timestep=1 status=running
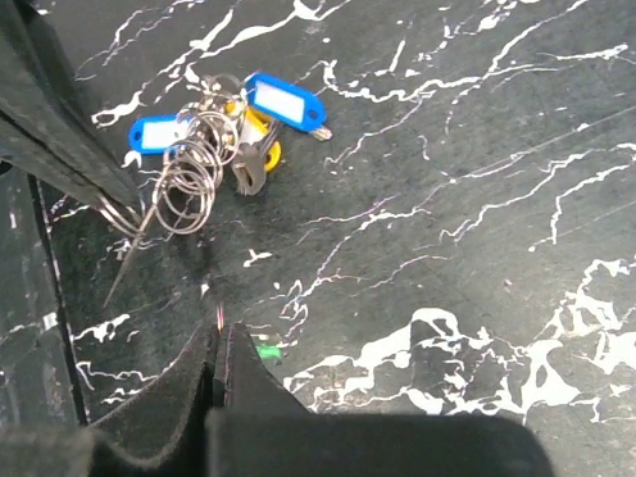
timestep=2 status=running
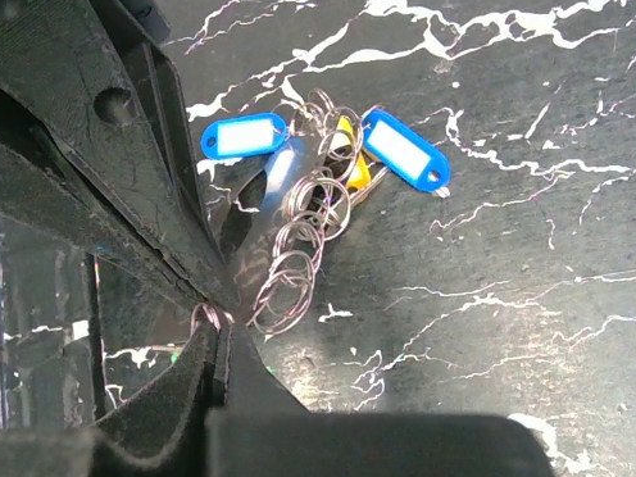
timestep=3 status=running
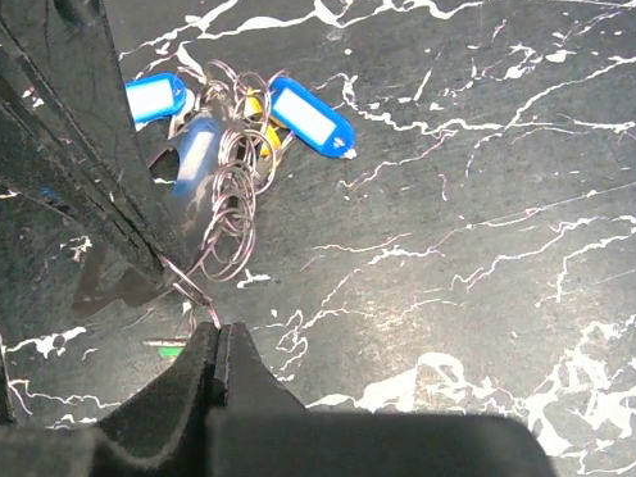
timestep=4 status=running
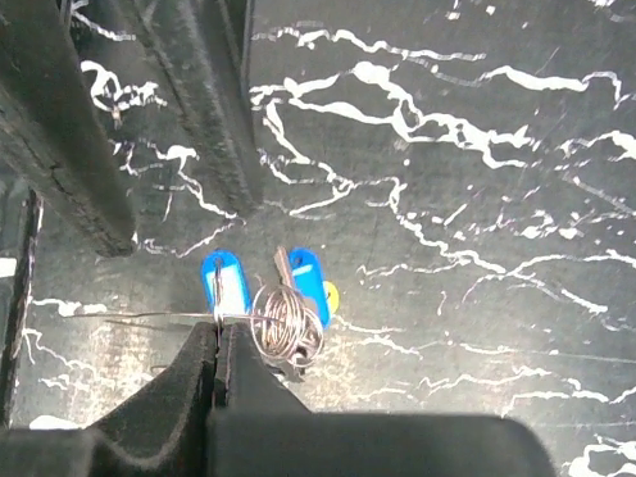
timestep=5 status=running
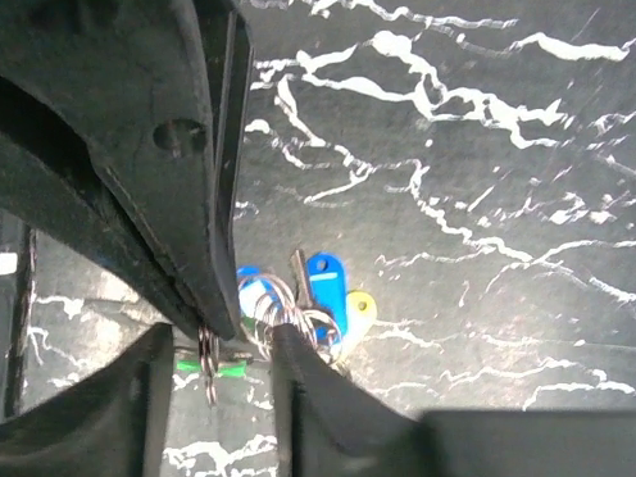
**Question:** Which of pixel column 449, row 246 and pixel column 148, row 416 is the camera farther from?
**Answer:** Pixel column 449, row 246.

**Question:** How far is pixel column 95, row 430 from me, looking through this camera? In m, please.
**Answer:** 0.082 m.

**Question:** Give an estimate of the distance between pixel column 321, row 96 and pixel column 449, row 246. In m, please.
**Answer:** 0.107 m.

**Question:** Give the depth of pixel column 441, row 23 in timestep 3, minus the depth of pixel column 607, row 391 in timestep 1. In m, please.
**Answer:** 0.050 m.

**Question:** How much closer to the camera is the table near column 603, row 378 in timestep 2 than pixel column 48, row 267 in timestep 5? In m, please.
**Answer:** 0.042 m.

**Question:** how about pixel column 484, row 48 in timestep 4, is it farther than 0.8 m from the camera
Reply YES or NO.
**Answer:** NO.

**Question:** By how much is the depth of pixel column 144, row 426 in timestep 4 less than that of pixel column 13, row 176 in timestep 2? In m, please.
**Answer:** 0.033 m.

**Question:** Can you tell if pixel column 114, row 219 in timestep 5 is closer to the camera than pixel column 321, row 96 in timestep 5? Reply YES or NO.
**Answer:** YES.

